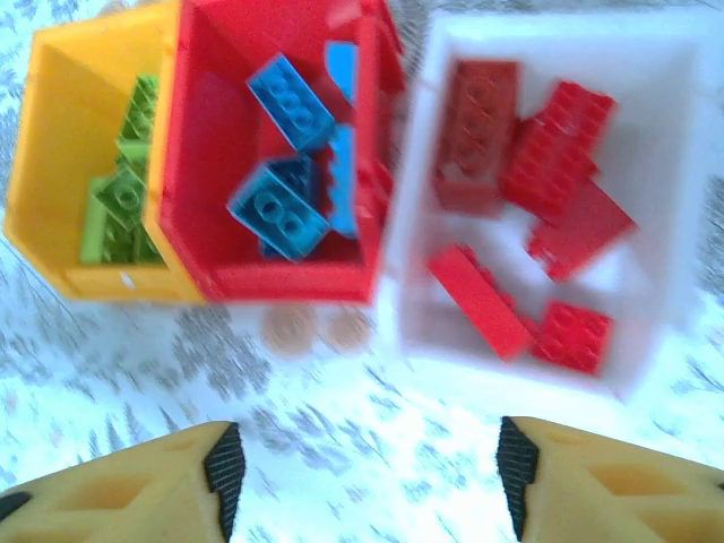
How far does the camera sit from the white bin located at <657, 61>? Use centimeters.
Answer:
about 19.1 centimeters
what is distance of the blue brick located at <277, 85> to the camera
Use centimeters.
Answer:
about 29.0 centimeters
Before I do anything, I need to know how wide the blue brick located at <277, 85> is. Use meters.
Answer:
about 0.031 meters
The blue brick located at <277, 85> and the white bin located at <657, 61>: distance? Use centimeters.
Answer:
about 21.3 centimeters
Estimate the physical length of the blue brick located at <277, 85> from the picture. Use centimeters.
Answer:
about 6.8 centimeters
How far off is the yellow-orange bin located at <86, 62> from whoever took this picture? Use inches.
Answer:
about 12.0 inches
